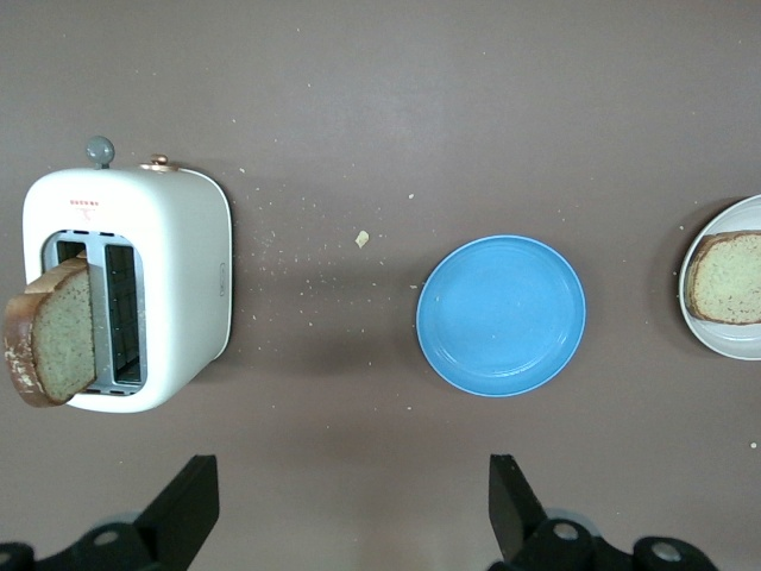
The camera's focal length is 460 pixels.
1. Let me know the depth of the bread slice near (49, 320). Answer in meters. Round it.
0.35 m
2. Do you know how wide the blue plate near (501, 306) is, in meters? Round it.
0.20 m
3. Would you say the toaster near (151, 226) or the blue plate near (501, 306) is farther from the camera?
The blue plate
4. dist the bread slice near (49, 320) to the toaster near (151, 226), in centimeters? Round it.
10 cm
